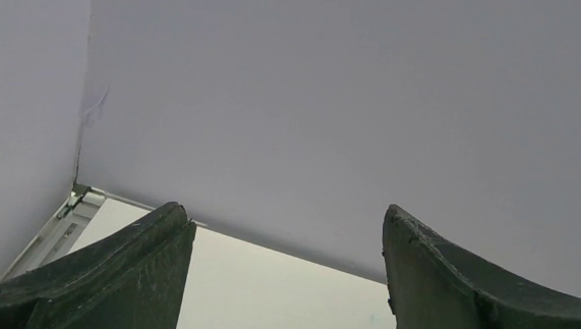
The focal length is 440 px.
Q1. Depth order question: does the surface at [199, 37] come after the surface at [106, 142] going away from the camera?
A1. No

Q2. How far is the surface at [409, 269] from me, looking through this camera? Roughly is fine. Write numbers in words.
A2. Eleven centimetres

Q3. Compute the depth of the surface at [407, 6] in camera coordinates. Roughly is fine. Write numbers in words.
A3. Forty-nine centimetres

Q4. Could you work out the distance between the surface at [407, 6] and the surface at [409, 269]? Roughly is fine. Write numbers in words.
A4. Forty-five centimetres

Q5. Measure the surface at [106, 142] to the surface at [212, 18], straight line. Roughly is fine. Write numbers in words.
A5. Twenty-six centimetres

